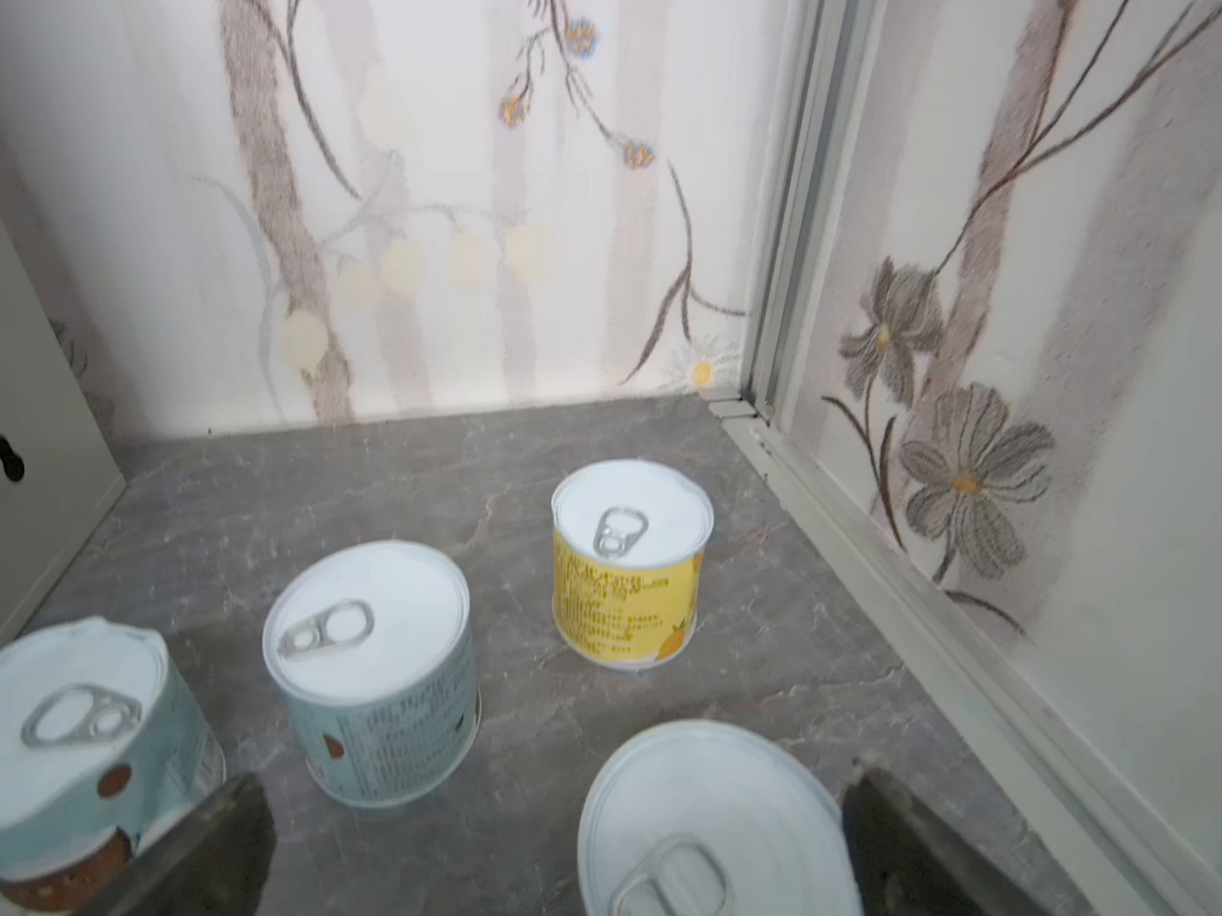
The span of the tall can at pixel (x=366, y=639) from edge to edge is 68 millimeters.
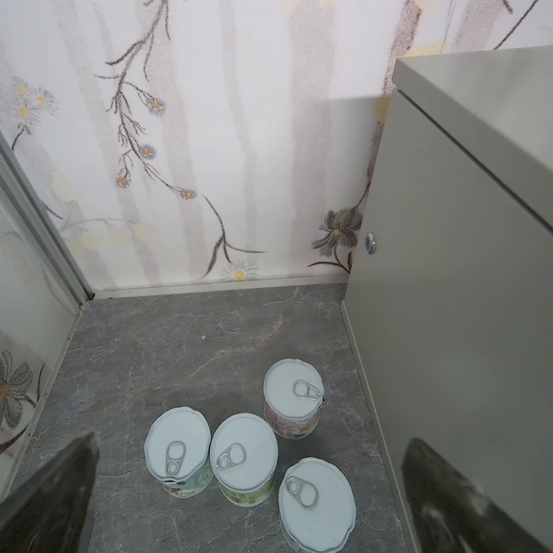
The span of the short pink can from edge to edge is 71 millimeters.
